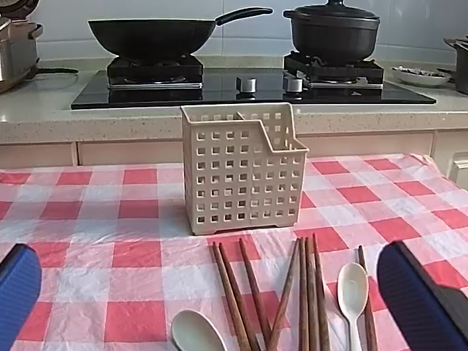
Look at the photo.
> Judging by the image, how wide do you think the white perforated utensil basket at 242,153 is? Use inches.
Roughly 5.8 in.
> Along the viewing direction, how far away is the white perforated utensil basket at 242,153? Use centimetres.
Looks like 48.0 cm.
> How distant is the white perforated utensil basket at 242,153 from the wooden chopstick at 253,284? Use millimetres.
About 154 mm apart.
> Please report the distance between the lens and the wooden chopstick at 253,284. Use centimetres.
I'd say 40.2 cm.
